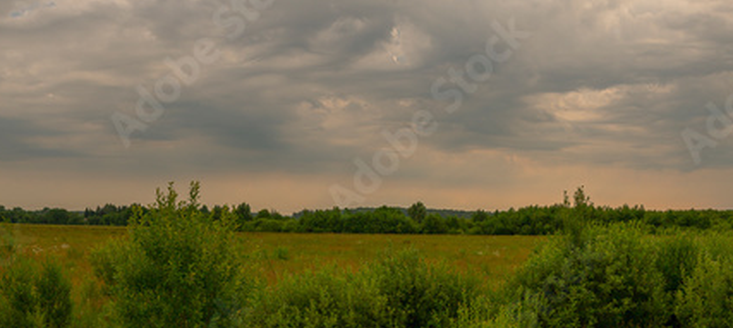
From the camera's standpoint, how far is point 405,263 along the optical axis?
40.9ft

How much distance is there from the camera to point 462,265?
15.4m

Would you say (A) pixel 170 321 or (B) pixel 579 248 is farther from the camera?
(B) pixel 579 248

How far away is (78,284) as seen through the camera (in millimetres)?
15806

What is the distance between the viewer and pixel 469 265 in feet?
48.7

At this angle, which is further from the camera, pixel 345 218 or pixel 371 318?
pixel 345 218

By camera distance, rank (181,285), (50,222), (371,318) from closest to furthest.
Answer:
1. (181,285)
2. (371,318)
3. (50,222)

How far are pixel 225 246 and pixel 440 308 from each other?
4.33 m

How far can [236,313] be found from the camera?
349 inches

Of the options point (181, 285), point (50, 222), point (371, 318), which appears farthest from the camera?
point (50, 222)

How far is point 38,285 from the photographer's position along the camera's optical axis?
36.2ft

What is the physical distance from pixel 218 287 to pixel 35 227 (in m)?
46.0

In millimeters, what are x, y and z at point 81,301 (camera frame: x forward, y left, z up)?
(13582, 5361, -2591)

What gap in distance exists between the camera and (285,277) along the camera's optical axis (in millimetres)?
12503

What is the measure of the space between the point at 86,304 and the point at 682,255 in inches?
451

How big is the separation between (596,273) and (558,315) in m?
1.17

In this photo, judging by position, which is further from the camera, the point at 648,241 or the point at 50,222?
the point at 50,222

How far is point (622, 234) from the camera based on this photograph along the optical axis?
14154mm

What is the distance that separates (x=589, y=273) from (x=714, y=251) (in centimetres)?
318

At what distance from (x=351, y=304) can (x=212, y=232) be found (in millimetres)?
3222

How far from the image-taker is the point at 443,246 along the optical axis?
44.6 metres

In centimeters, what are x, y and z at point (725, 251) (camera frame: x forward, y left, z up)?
(1479, -678, -171)

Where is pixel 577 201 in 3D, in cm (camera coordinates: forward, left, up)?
(1438, -391, -74)
